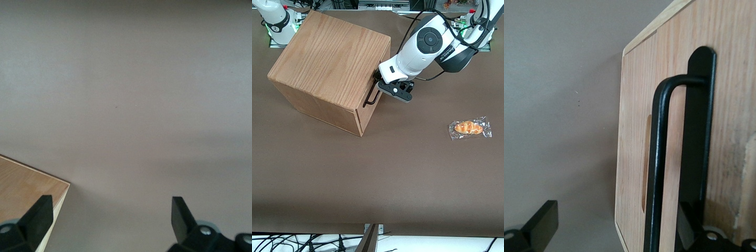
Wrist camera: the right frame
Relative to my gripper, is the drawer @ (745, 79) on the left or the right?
Right

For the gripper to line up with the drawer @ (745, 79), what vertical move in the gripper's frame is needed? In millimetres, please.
Up by 87 millimeters

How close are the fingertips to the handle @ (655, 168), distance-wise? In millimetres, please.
47 millimeters

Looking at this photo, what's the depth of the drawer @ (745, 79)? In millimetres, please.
109 millimeters

